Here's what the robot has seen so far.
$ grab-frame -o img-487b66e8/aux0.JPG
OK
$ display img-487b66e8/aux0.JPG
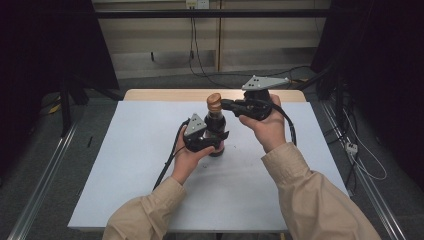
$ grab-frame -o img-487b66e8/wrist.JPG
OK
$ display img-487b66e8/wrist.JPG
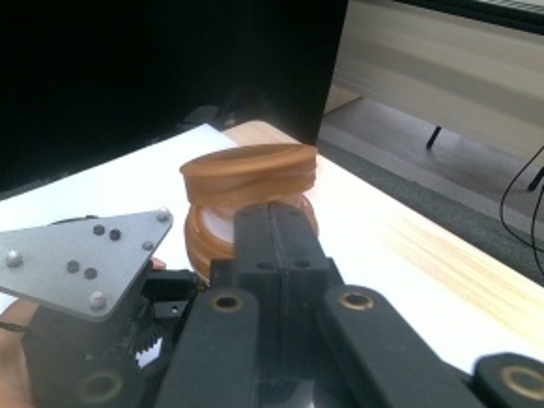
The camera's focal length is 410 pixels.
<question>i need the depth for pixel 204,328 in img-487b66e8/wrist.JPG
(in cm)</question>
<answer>around 6.3 centimeters</answer>
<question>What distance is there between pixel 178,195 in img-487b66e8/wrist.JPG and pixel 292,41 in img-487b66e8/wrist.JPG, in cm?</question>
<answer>around 97.9 centimeters</answer>
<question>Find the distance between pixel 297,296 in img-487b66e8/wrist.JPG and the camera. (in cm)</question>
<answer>around 8.3 centimeters</answer>
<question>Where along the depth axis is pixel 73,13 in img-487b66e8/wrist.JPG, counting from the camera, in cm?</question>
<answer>around 83.0 centimeters</answer>
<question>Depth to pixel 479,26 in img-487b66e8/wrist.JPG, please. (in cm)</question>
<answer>around 128.0 centimeters</answer>
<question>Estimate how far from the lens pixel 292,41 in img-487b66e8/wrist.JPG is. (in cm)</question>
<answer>around 131.0 centimeters</answer>
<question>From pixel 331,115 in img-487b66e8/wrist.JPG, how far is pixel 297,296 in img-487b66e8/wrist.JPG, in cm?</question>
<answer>around 204.9 centimeters</answer>
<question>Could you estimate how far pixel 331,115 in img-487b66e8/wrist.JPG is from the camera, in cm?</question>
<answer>around 205.9 centimeters</answer>
